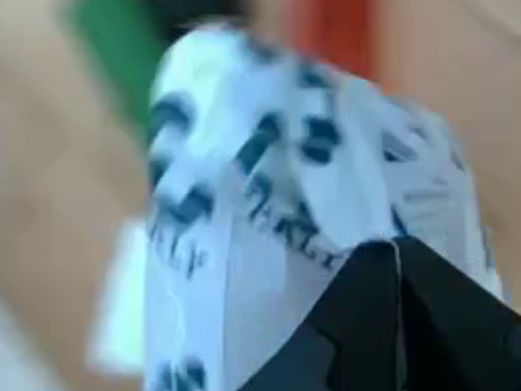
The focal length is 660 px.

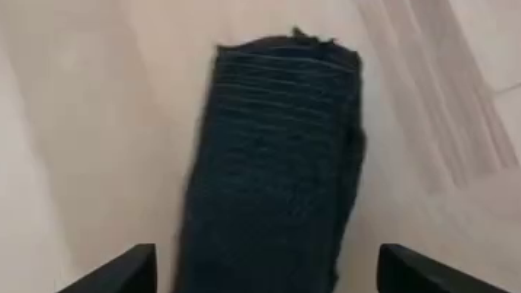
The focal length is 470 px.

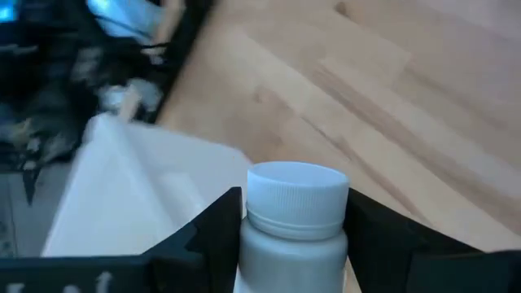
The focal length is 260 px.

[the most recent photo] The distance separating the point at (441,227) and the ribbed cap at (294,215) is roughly 25.2 cm.
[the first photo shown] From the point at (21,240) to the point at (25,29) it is 12.2 cm.
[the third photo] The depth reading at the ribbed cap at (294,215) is 7.6 cm.
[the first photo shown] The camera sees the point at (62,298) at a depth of 37.7 cm.
